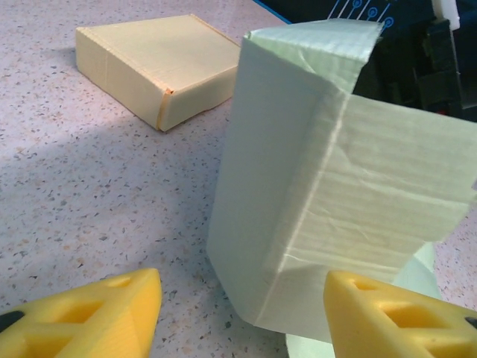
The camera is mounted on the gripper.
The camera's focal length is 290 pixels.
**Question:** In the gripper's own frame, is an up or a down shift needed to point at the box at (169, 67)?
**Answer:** Up

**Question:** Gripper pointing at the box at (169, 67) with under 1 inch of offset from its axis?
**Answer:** No

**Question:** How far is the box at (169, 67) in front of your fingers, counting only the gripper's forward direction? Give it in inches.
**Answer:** 7.8 inches

